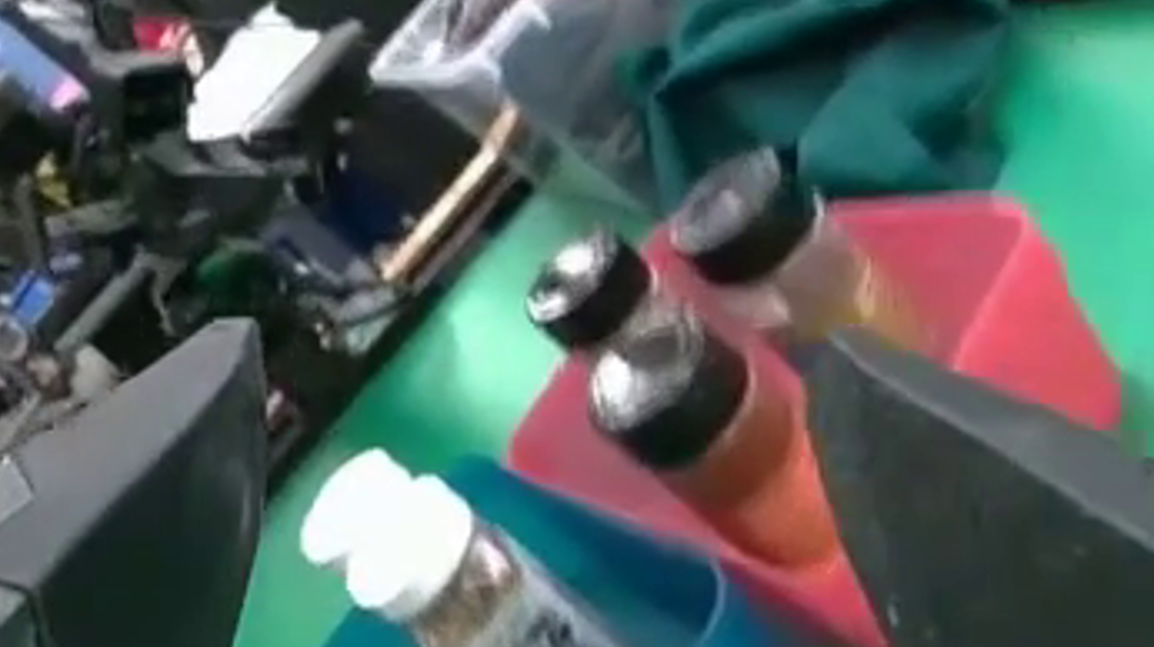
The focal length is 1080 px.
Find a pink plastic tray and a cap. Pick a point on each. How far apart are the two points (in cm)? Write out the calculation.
Pink plastic tray: pixel (965, 255), depth ~ 32.9 cm
Cap: pixel (748, 211), depth ~ 33.7 cm
Difference across the image ~ 6.6 cm
Depth difference = 33.7 - 32.9 = 0.8 cm
Straight-line distance = sqrt(difference across the image**2 + depth difference**2) = sqrt(6.6**2 + 0.8**2) = 6.6 cm
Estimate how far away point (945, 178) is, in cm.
42.8
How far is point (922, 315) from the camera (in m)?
0.362
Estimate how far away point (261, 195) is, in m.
0.583
